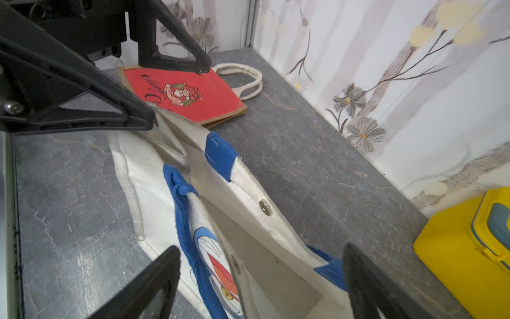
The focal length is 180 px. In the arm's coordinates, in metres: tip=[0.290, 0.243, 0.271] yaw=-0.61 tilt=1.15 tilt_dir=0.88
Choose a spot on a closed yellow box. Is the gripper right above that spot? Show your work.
Closed yellow box: pixel (468, 248)
Spot straight below the gripper: (228, 292)
Gap right in the image ~ 0.398 m
Gap up in the image ~ 0.060 m
Image right, in the arm's axes = (cos(yaw), sin(yaw)) = (cos(-0.61), sin(-0.61)) = (0.820, -0.573)
Image up, in the arm's axes = (-sin(yaw), cos(yaw)) = (0.573, 0.820)
Move = gap right * image right + gap up * image up = 0.398 * (0.820, -0.573) + 0.060 * (0.573, 0.820) = (0.361, -0.179) m
Target = tip + move = (0.290, 0.243) + (0.361, -0.179) = (0.651, 0.064) m
Distance to move = sqrt(0.361**2 + (-0.179)**2) = 0.403 m
Lined up (within 0.02 m)? 0.403 >= 0.02, so no
